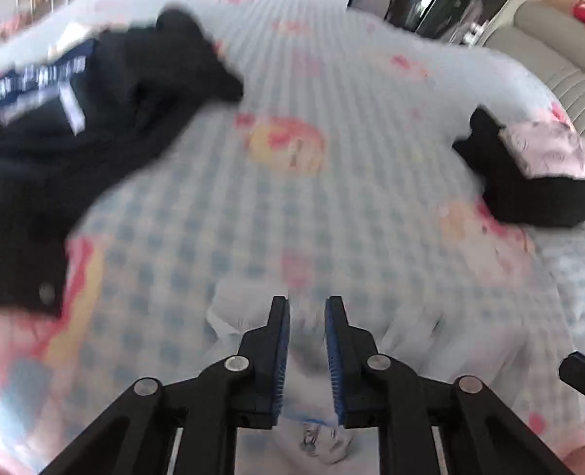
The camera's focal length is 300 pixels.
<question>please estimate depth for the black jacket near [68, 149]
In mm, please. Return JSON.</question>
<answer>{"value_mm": 257}</answer>
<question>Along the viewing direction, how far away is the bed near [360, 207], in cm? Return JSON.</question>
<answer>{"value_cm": 32.7}</answer>
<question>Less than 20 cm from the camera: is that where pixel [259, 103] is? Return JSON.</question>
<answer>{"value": false}</answer>
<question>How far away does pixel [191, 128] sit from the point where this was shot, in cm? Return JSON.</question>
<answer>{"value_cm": 35.3}</answer>
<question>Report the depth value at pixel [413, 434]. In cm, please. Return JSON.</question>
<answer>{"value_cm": 5.1}</answer>
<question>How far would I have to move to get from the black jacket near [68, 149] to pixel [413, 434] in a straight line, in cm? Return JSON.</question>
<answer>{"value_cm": 37.4}</answer>
